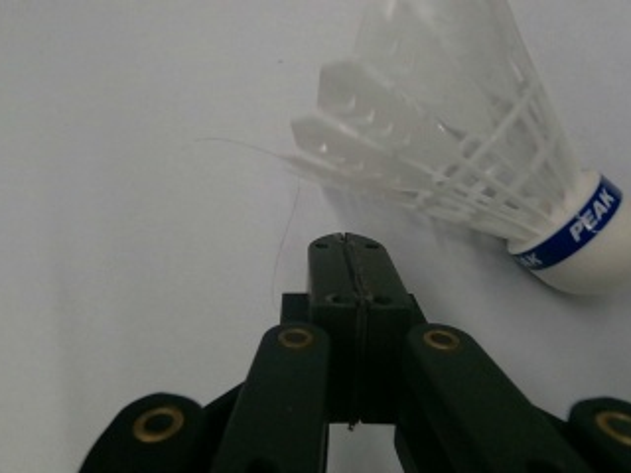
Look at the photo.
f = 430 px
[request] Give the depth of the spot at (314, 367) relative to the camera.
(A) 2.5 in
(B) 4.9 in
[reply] (A) 2.5 in
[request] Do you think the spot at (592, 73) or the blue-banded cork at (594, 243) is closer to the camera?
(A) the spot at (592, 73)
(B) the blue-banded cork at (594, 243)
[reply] (B) the blue-banded cork at (594, 243)
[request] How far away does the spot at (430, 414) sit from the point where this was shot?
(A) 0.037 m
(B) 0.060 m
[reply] (B) 0.060 m
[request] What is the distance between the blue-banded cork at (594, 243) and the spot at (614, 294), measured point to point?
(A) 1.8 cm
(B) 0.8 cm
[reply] (A) 1.8 cm
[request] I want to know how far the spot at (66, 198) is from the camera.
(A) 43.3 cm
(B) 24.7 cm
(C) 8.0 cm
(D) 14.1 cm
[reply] (D) 14.1 cm
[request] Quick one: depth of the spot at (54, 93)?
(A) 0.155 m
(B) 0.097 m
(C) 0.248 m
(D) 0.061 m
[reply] (A) 0.155 m
